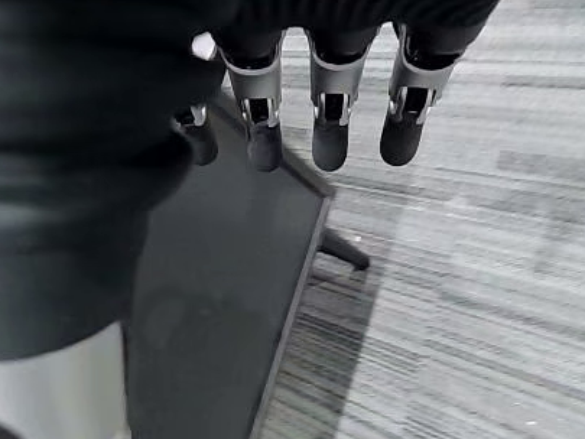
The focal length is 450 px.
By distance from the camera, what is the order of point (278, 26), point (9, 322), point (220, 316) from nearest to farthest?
point (9, 322), point (278, 26), point (220, 316)

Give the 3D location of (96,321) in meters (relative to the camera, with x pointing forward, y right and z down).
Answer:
(0.060, -0.027, 0.014)

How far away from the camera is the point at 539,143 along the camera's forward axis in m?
0.652

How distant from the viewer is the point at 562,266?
0.591 m

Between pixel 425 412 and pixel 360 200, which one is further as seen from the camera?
pixel 360 200

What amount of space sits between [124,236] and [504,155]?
701mm

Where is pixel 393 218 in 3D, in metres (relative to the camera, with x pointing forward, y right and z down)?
(0.725, 0.161, 0.000)

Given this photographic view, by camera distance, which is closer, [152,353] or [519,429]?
[152,353]

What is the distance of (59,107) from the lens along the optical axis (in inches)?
1.84

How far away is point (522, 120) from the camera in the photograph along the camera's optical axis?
0.674 m

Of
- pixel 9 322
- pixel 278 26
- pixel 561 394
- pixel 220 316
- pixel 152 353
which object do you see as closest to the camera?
pixel 9 322

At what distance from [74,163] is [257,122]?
11.2cm

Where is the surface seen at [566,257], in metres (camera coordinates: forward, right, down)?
(0.592, 0.359, 0.051)

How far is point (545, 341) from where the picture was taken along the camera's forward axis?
57.3cm

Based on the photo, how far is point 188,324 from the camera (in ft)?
1.021

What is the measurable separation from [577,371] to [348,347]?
30.2 centimetres

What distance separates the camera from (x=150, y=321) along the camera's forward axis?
0.923 ft

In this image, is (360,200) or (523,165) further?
(360,200)

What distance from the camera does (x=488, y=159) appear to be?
68.0 centimetres

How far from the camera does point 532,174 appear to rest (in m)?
0.644

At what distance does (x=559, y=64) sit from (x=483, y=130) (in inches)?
5.25

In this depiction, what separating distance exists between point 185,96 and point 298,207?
1.126ft

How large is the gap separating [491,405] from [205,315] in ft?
1.467
